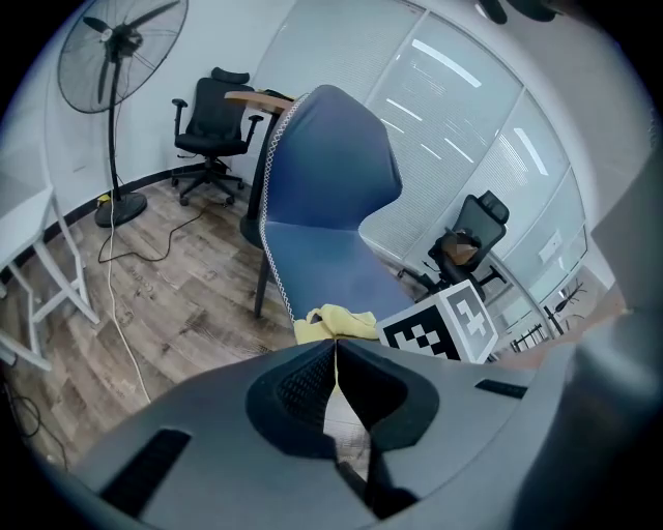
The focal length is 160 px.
Query: Next: the cloth at pixel (334, 324) or the chair at pixel (332, 177), which is closer to the camera?
Result: The cloth.
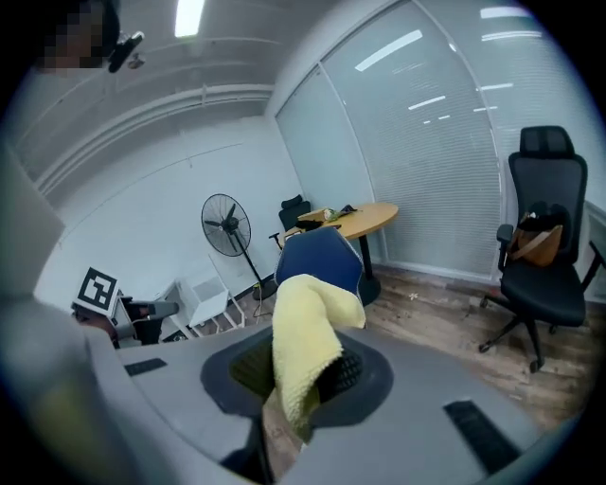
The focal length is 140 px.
Query: Next: pixel (426, 187) or pixel (240, 232), which is closer to the camera?
Result: Pixel (426, 187).
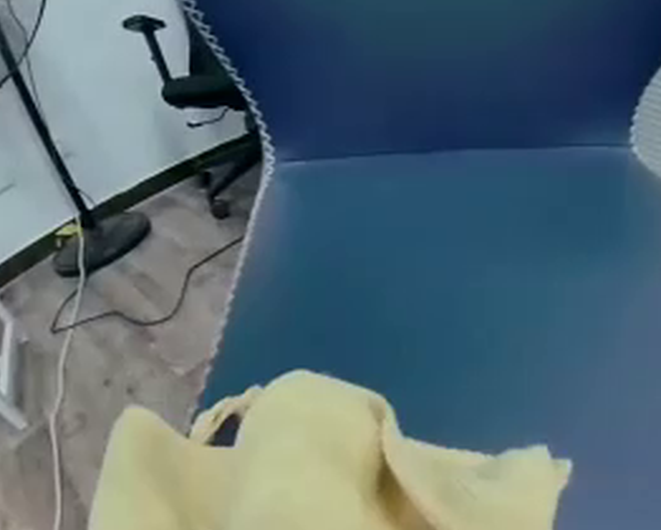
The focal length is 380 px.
Query: Next: pixel (64, 74) or pixel (526, 432), which is closer to the camera?
Result: Pixel (526, 432).
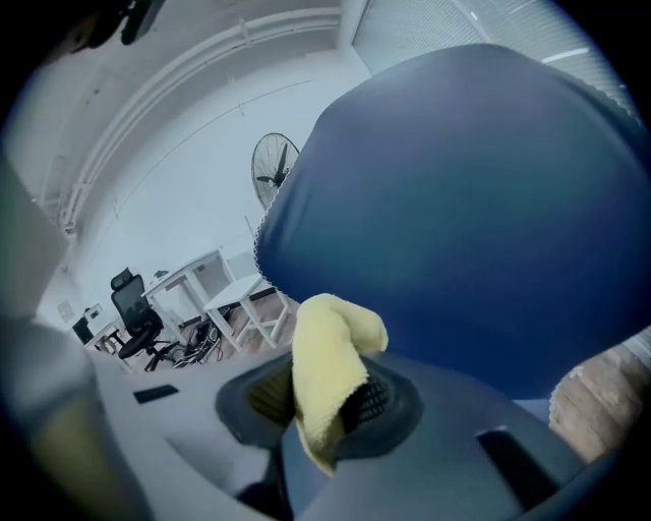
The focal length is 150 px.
Query: Next: pixel (268, 137) or pixel (353, 247), which is closer to the camera?
Result: Pixel (353, 247).
